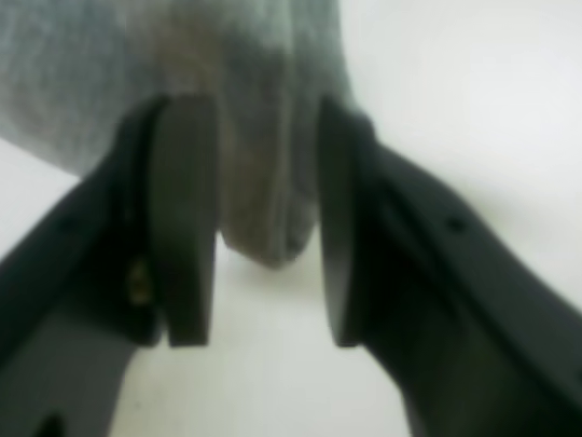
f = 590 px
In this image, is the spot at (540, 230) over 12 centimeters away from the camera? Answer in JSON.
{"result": true}
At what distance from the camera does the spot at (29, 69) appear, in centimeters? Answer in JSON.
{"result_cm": 13.1}
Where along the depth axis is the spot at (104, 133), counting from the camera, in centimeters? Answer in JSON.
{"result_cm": 13.5}
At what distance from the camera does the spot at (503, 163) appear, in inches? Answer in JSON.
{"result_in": 5.9}
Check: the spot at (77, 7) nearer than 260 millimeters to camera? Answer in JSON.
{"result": true}
